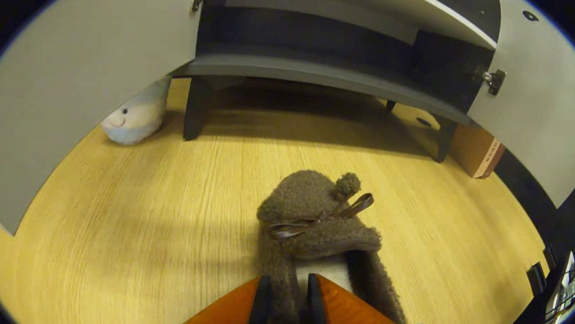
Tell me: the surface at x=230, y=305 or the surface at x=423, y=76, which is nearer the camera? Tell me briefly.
It looks like the surface at x=230, y=305 is nearer.

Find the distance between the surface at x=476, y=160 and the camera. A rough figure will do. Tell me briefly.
Close to 37 centimetres.

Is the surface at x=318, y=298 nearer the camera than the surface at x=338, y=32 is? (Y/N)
Y

